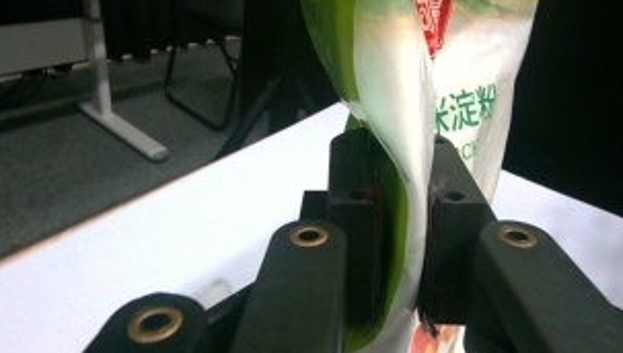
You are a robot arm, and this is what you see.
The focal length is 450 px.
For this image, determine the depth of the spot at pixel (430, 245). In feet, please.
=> 0.3 ft.
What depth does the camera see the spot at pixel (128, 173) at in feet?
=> 5.0 ft.
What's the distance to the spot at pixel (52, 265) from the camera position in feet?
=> 1.2 ft.
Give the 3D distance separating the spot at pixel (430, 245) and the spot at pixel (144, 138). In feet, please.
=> 5.5 ft.
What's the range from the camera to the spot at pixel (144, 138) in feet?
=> 5.4 ft.
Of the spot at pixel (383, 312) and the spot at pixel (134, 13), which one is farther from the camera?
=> The spot at pixel (134, 13).
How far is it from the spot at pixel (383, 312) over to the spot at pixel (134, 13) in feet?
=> 7.8 ft.
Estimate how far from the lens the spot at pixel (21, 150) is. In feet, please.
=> 5.1 ft.
